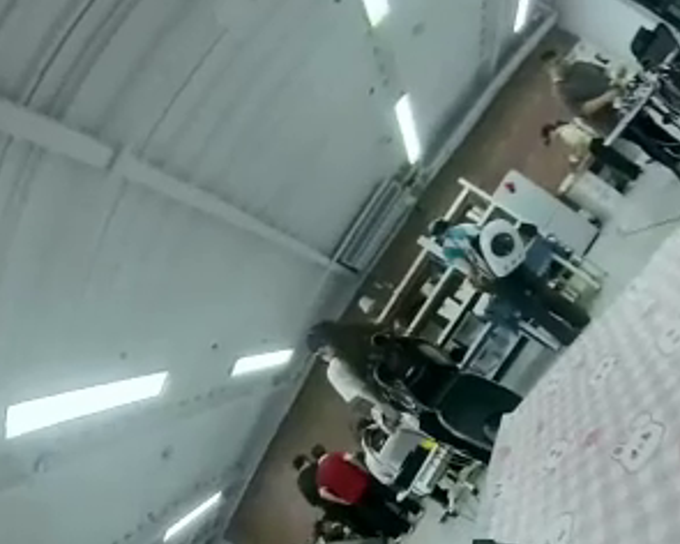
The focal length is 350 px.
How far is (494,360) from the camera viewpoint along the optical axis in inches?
155.13

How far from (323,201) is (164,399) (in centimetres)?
273.1

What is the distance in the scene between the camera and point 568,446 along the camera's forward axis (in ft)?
1.451

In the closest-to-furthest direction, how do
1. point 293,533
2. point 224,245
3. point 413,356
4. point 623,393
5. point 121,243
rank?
point 623,393 < point 413,356 < point 121,243 < point 224,245 < point 293,533

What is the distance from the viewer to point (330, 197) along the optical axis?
4283 mm

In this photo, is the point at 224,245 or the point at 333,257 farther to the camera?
the point at 333,257

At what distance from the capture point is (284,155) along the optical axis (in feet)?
10.778

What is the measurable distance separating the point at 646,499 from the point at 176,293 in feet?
10.634

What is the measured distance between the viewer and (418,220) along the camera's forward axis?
17.462ft

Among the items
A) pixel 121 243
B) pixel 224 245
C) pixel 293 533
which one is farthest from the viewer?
pixel 293 533

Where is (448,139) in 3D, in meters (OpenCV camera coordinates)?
(1.545, -2.076, 5.270)

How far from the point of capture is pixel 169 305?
2970mm

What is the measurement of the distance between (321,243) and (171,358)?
2.275 meters

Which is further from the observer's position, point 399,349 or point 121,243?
point 121,243

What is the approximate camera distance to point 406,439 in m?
2.580

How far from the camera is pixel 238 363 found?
3848 millimetres

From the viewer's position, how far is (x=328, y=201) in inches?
168.83

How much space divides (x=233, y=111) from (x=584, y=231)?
14.352 feet

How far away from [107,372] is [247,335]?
1.822 m

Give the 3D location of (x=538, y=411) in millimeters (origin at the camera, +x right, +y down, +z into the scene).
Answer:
(448, 302, 662)

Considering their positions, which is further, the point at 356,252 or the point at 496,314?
the point at 356,252

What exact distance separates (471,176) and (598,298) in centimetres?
292.2

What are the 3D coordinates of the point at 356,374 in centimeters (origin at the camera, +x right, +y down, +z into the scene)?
(6.4, 46.2, 156.0)
